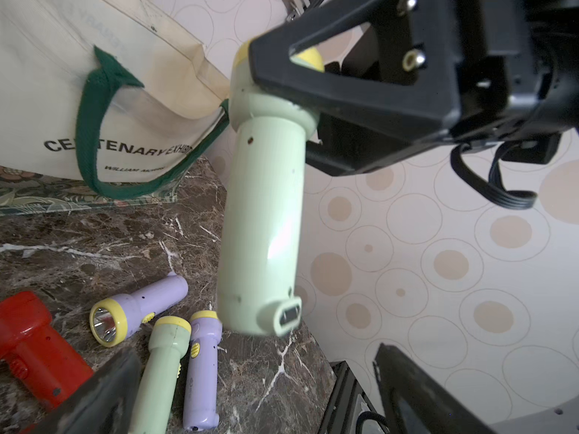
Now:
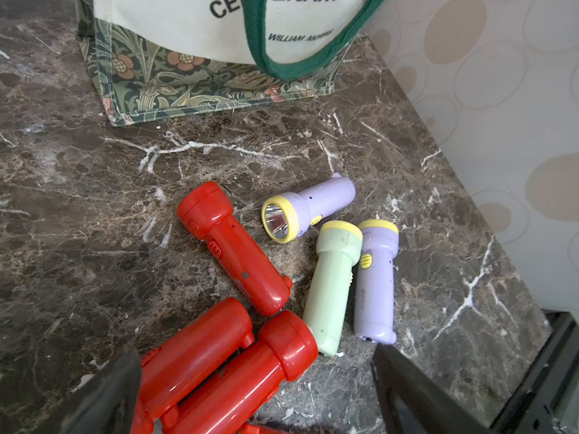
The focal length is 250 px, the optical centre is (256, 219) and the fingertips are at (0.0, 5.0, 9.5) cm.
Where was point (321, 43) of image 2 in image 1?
[154, 174]
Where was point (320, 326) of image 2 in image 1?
[143, 429]
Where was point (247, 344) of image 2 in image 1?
out of view
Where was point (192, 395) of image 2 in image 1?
out of view
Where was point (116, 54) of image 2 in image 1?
out of view
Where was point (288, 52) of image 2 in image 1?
[124, 178]
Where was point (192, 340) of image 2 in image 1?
out of view
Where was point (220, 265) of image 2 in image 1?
[24, 387]
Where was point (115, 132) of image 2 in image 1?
out of view
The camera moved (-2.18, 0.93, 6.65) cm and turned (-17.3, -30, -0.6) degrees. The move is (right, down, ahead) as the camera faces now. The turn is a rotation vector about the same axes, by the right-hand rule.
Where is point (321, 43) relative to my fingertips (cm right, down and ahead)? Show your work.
Same point in image 1: (154, 174)
Lens distortion: small, but non-square pixels can throw off triangulation
Depth ≈ 24.1 cm
Right of the camera ≈ 6.3 cm
Down from the camera ≈ -15.9 cm
Offset = (right, down, depth) - fingertips = (6.3, -15.9, 24.1) - (0.0, 5.0, 9.5) = (6.3, -20.9, 14.6) cm
Is that point where the fingertips would close? no
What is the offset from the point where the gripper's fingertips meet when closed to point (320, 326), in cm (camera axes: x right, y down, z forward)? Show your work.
Same point in image 1: (143, 429)
Lens distortion: small
Corrected for the turn = (143, 429) rotated by (17.3, 30, 0.6) degrees = (287, 313)
Parallax in x = 287 - 320 = -33 px
Pixels from centre = 287 - 256 = 31 px
Depth = (focal length * move right - pixels from centre * move ahead) / parallax = (250 * (-2.18) - 31 * 6.65) / (-33) = (-545 - 206.15) / (-33) = -751.15 / (-33) = 22.8 cm
Right of the camera ≈ 5.9 cm
Down from the camera ≈ 9.2 cm
Offset = (right, down, depth) - fingertips = (5.9, 9.2, 22.8) - (0.0, 5.0, 9.5) = (5.9, 4.2, 13.3) cm
Is that point where the fingertips would close? no
